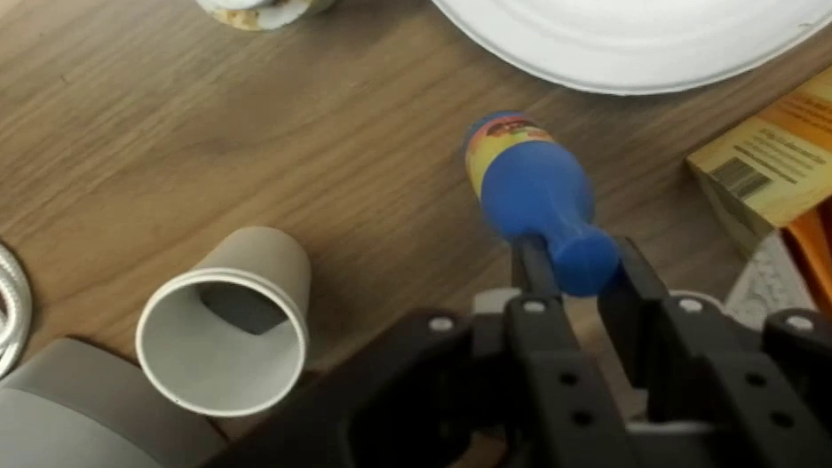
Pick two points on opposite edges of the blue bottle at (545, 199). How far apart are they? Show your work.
Real span ≈ 3.0 cm
Endpoints: (509, 240), (579, 163)
Apparent span = sqrt((579 - 509)^2 + (240 - 163)^2) = 104 px
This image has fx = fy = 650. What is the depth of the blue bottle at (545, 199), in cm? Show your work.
Distance from the camera = focal length * real span / apparent span = 650 * 3.0 / 104 = 18.8 cm
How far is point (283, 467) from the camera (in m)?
0.086
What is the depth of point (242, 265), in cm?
24.4
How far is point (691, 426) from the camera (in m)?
0.098
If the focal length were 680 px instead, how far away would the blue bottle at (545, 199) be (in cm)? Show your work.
Distance from the camera = focal length * real span / apparent span = 680 * 3.0 / 104 = 19.6 cm
